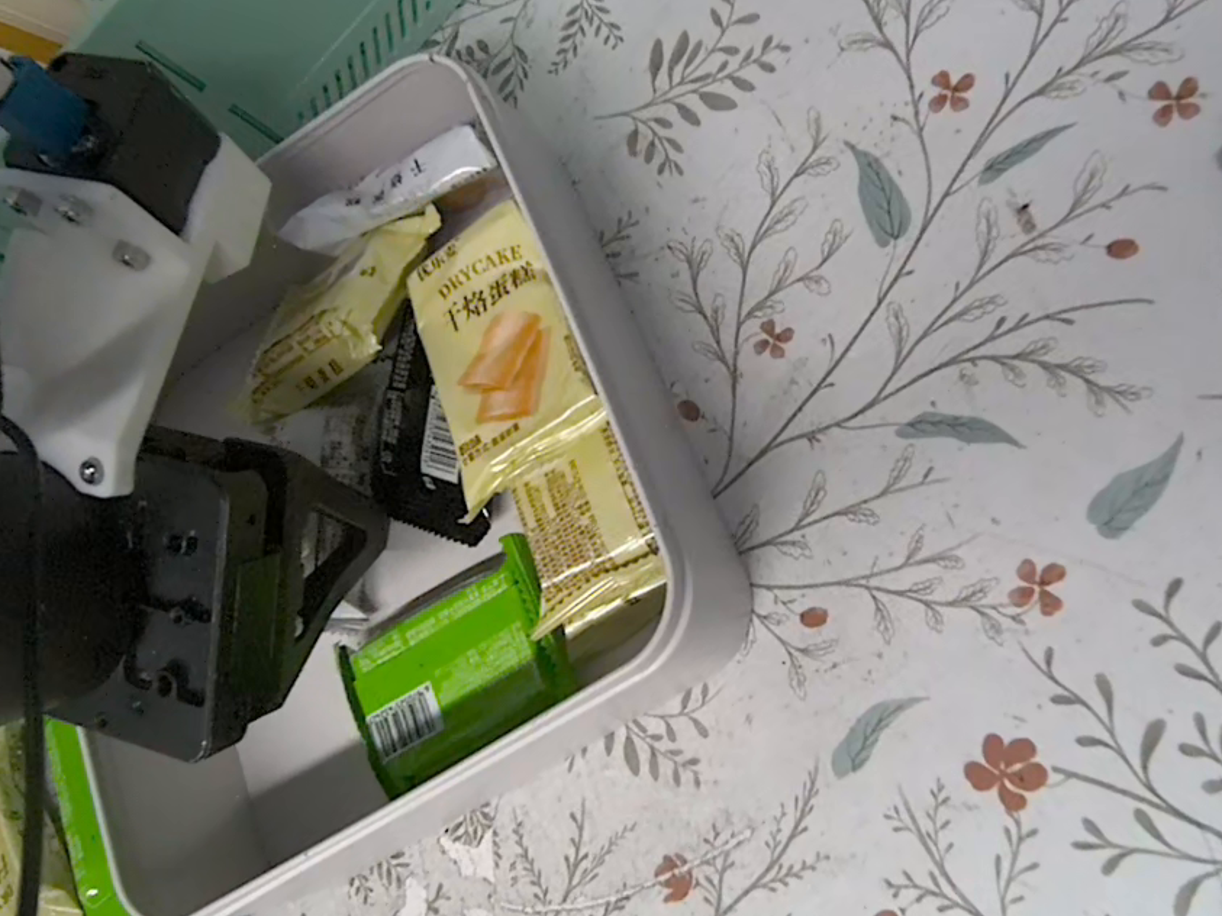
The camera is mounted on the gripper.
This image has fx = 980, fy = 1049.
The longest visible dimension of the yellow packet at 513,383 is 7 cm.
